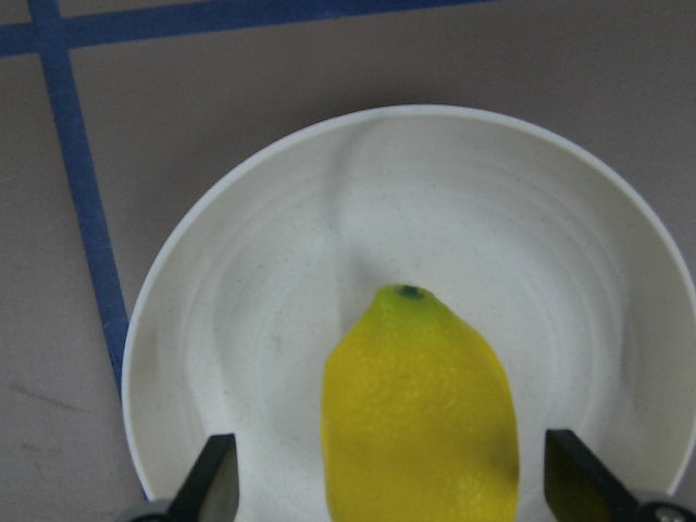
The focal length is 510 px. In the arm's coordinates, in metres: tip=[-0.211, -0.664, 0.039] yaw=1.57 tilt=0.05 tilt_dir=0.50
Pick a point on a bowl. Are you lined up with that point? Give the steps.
Bowl: at (476, 207)
Going straight down, the gripper lands at: (387, 444)
Gap right in the picture: about 0.035 m
Gap up in the picture: about 0.073 m
Picture right, in the arm's axes = (cos(yaw), sin(yaw)) = (cos(1.57), sin(1.57)) = (0.001, 1.000)
Picture up, in the arm's axes = (-sin(yaw), cos(yaw)) = (-1.000, 0.001)
Move = gap right * picture right + gap up * picture up = 0.035 * (0.001, 1.000) + 0.073 * (-1.000, 0.001) = (-0.073, 0.035) m
New position = tip + move = (-0.211, -0.664) + (-0.073, 0.035) = (-0.284, -0.629) m
Distance to move = sqrt((-0.073)^2 + 0.035^2) = 0.081 m
Lined up (within 0.02 m)? 0.081 >= 0.02, so no
